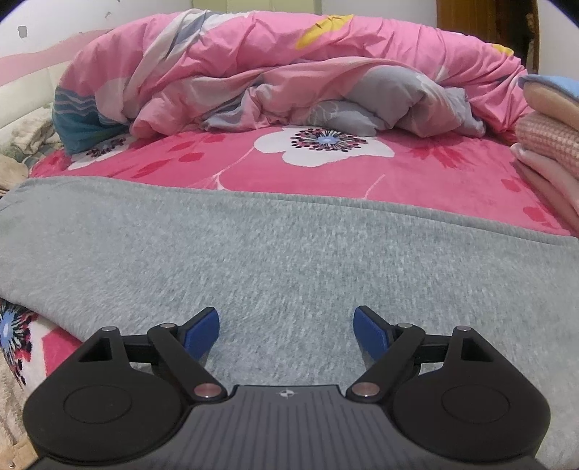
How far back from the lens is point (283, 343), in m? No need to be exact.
In this image, the depth of point (283, 343) is roughly 0.14 m.

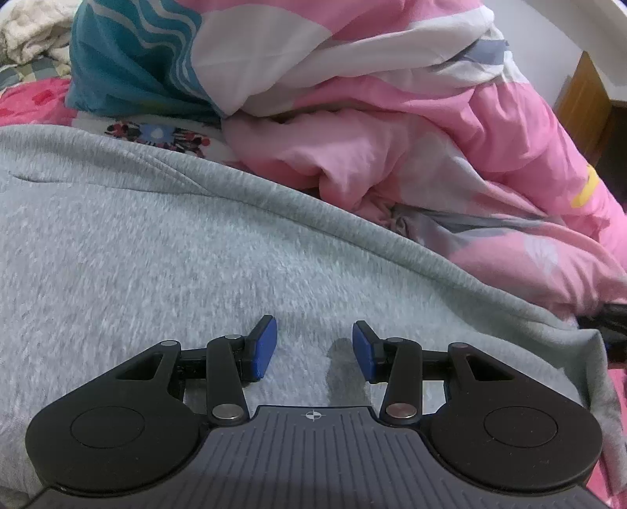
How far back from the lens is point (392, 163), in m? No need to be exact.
In this image, the depth of point (392, 163) is roughly 0.26 m.

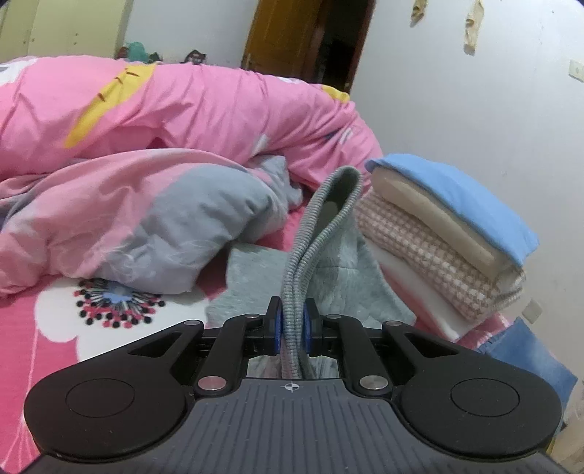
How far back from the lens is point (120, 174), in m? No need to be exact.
In this image, the depth of point (120, 174) is roughly 0.27 m.

